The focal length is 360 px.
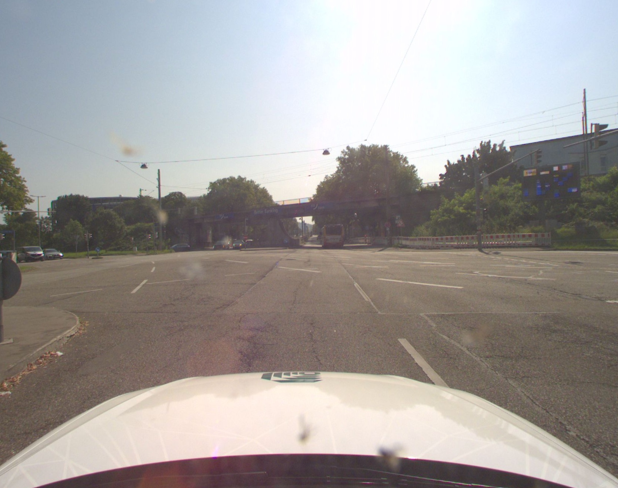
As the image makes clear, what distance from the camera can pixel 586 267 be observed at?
13961 mm

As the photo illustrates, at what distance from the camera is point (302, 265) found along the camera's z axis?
1708 centimetres

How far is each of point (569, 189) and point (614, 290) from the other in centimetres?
2561

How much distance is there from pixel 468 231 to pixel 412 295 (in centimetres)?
2764

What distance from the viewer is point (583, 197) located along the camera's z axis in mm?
31840

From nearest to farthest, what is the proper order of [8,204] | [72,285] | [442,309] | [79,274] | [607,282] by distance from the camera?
[442,309] < [607,282] < [72,285] < [79,274] < [8,204]

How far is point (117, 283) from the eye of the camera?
40.0ft

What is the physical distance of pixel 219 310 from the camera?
24.9 feet

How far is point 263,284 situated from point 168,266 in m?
9.76

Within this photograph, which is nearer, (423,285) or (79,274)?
(423,285)

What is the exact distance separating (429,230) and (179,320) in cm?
3329

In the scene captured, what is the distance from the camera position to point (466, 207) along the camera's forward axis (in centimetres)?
3682

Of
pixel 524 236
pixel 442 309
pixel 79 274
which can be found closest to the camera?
pixel 442 309

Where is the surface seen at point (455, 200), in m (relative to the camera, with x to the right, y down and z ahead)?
(14.53, -4.36, 37.17)

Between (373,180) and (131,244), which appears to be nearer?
(131,244)

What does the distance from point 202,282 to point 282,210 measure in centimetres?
4733

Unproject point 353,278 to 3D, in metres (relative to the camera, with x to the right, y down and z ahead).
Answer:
(1.47, 1.15, 12.49)

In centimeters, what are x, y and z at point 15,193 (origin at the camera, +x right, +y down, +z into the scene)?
(-3364, -574, 3901)

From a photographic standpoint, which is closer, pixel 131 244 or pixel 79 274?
pixel 79 274

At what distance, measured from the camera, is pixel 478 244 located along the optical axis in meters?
30.6

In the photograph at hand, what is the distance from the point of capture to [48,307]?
24.2 ft

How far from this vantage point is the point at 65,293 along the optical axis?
10.4 meters

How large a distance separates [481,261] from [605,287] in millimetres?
7893
